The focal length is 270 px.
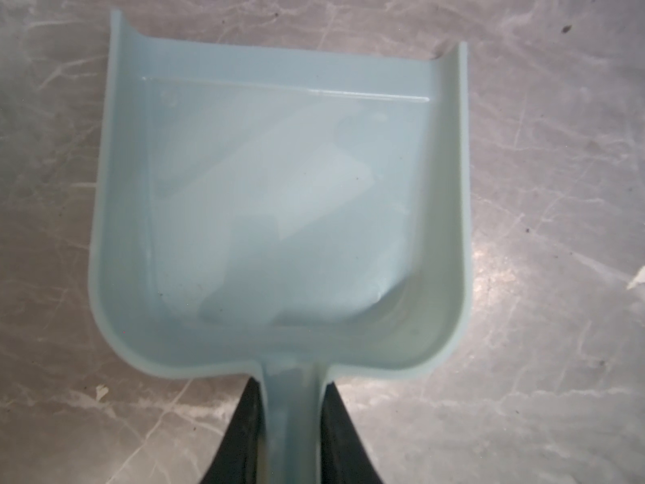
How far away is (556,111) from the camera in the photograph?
0.12 meters

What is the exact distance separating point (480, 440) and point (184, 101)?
0.625 ft

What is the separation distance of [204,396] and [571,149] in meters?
0.19

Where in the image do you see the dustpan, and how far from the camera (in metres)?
(281,201), 0.109 metres

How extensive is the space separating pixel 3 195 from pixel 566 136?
247 millimetres

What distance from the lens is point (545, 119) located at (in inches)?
4.88

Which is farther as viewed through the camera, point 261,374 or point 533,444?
point 533,444

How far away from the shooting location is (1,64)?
10.1 cm

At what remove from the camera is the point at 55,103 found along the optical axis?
0.342 ft

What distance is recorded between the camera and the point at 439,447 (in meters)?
0.13

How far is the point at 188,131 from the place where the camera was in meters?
0.10

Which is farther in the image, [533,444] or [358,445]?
[533,444]

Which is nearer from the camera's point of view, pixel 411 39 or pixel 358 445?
pixel 358 445

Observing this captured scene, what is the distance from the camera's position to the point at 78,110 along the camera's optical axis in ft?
0.35

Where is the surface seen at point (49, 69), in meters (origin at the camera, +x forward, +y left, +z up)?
(0.103, 0.119, 0.070)

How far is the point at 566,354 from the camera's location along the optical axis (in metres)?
0.14

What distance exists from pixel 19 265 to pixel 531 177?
231 millimetres

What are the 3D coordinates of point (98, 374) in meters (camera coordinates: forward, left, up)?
(0.117, 0.106, -0.059)
